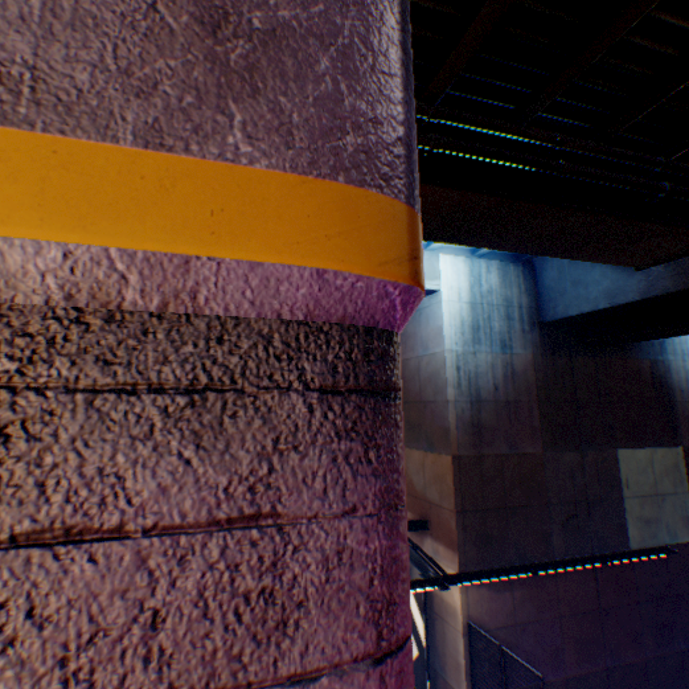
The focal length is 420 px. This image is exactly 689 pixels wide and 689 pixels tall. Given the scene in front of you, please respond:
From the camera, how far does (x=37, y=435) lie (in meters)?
1.07

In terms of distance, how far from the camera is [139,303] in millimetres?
1193

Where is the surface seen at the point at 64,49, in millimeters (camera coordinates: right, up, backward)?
(-833, 876, -1158)

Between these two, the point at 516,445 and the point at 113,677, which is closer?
the point at 113,677

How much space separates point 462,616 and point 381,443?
41.9 ft

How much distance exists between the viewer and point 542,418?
45.2 feet

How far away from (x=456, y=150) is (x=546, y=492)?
1093cm

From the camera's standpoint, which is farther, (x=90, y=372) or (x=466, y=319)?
(x=466, y=319)

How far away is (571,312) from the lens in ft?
43.2

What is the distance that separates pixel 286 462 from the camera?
129cm

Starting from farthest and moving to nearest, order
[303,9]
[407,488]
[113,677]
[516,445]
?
[407,488] → [516,445] → [303,9] → [113,677]

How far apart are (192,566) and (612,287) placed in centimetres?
1343

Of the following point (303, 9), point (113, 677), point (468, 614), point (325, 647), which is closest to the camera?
point (113, 677)

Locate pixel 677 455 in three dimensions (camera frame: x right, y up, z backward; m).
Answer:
(11.37, -3.76, -15.57)

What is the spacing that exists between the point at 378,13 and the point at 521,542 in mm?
14060

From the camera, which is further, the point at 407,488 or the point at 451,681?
the point at 407,488

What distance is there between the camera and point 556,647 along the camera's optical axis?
12.8 m

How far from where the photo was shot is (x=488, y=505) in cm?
1262

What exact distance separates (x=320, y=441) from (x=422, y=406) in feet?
42.4

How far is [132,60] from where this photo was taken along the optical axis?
48.3 inches

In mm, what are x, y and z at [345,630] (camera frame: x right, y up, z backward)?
(-1, -844, -1306)

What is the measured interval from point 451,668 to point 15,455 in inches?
569

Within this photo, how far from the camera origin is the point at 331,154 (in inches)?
56.6
